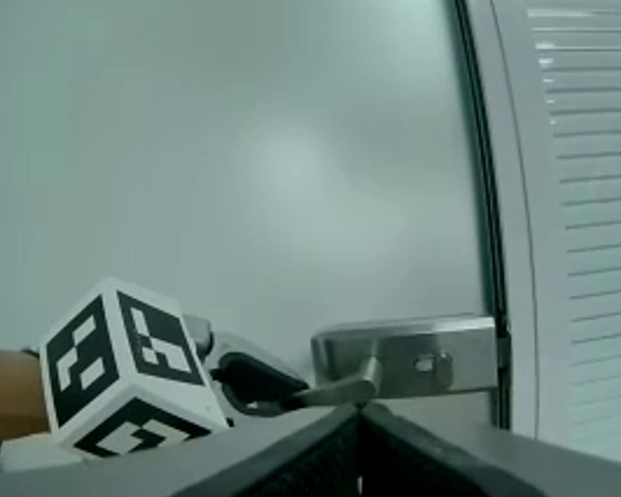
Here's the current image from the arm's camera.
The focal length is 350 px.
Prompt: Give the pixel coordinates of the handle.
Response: (414,355)

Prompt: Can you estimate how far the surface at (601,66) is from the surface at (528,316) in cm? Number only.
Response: 25.7

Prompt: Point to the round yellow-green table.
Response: Not found.

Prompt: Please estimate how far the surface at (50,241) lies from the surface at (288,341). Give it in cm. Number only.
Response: 36.2

